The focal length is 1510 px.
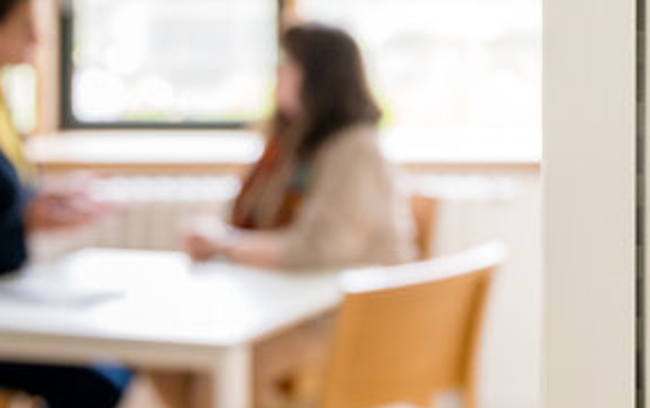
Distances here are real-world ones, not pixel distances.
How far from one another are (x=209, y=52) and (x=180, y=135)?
297 mm

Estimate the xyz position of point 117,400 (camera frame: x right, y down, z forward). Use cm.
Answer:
(-47, 44, 345)

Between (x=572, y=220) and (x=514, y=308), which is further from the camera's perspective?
(x=514, y=308)

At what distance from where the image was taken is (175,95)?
511 centimetres

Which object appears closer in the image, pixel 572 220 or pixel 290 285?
pixel 572 220

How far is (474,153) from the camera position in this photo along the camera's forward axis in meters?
4.77

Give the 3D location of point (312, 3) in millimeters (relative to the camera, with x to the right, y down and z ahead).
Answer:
(-41, -668, 5012)

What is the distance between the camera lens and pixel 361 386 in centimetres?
275

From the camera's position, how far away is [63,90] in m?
5.10

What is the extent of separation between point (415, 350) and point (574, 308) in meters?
2.06

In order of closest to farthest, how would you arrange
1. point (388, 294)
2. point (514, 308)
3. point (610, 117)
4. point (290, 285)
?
point (610, 117) → point (388, 294) → point (290, 285) → point (514, 308)

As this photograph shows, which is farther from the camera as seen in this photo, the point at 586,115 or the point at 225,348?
the point at 225,348

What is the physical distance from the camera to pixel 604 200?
0.76 metres

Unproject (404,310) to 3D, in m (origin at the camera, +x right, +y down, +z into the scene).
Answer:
(0.14, 0.19, 2.72)

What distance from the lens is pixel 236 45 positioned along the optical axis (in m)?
5.07

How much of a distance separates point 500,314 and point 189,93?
132 centimetres

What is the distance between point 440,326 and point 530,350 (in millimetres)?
1844

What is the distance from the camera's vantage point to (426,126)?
506cm

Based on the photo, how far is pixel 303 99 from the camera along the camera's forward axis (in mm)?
3581

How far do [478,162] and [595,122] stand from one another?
3.89 metres

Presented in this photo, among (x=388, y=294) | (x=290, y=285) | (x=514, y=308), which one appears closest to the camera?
(x=388, y=294)

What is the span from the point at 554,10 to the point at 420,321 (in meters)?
2.04

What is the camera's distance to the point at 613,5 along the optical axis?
0.75 meters
